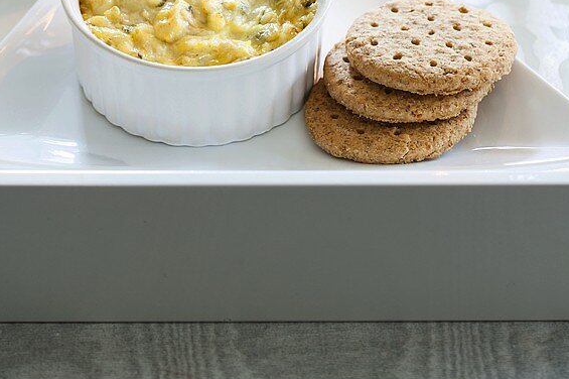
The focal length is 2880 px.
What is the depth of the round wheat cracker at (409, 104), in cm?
95.9
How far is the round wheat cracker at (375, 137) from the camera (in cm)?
96.0
